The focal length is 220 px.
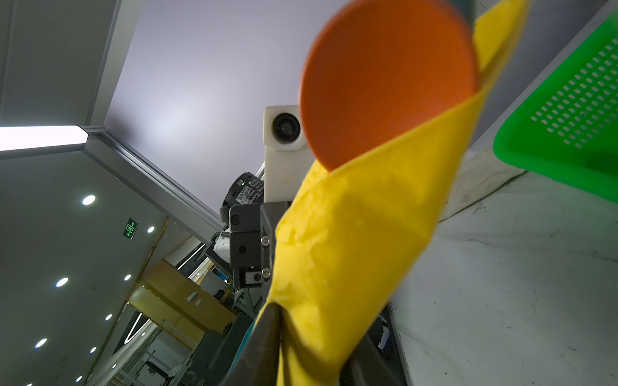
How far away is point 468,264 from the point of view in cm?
34.4

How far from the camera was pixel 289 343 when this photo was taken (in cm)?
7.2

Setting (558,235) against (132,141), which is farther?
(132,141)

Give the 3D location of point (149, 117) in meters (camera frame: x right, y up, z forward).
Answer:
(-0.503, 0.209, 0.699)

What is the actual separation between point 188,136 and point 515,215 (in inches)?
31.67

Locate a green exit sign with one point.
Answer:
(130, 228)

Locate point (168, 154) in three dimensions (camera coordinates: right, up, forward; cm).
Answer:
(-45.8, 10.1, 72.4)

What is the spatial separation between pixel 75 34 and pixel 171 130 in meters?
1.443

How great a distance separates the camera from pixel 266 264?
0.162m

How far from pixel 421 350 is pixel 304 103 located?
0.404m

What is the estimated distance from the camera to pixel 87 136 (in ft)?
2.124

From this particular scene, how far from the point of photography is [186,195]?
29.27 inches

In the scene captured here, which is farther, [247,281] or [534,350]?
[534,350]

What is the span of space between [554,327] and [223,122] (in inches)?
29.18

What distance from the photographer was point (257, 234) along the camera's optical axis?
0.588ft

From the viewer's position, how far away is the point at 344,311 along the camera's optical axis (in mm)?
64

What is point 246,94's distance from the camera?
629mm

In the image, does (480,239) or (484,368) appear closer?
(484,368)
